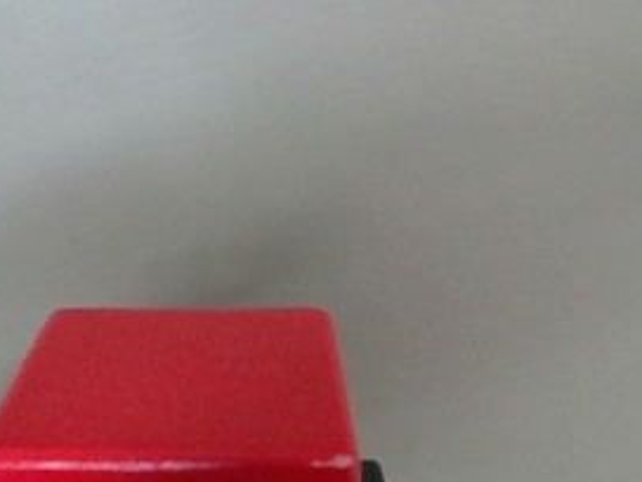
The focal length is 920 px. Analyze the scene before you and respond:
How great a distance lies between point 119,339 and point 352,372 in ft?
0.638

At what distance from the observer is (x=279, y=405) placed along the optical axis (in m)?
0.135

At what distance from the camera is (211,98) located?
12.30 inches

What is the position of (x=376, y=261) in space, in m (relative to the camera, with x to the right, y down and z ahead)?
(0.019, 0.007, 0.336)

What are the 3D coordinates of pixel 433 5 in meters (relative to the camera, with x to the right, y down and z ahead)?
(0.039, -0.083, 0.322)

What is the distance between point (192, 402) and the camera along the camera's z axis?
13.5 cm

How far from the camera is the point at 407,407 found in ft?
1.144

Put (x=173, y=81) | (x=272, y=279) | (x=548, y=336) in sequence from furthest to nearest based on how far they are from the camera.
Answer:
1. (x=548, y=336)
2. (x=272, y=279)
3. (x=173, y=81)

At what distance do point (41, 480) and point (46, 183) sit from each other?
0.201 m

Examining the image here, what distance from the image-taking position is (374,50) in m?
0.321

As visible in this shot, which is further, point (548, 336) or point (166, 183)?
point (548, 336)

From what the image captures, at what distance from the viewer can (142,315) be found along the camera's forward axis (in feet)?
0.542

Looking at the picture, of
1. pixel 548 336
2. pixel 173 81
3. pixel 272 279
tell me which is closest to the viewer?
pixel 173 81

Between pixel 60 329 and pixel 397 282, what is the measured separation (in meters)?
0.195

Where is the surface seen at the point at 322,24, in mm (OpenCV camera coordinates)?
(0, -75, 315)

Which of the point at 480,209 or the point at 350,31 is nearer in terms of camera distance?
the point at 350,31

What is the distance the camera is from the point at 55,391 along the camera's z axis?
0.137 m

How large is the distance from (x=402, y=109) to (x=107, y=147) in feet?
0.344

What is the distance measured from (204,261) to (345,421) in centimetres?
19.5

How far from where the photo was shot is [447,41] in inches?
12.81

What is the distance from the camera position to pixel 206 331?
159 millimetres

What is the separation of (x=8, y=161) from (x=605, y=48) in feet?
0.712
